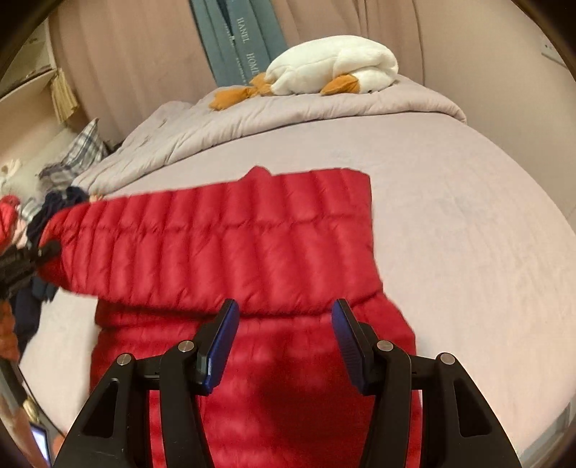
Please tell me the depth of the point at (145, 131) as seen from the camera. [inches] 35
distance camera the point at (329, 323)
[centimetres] 19
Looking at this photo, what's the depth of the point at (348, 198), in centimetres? 22
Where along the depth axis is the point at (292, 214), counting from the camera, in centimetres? 23
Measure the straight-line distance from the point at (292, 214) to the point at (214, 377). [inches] 7
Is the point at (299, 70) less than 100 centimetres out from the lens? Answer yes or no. Yes.
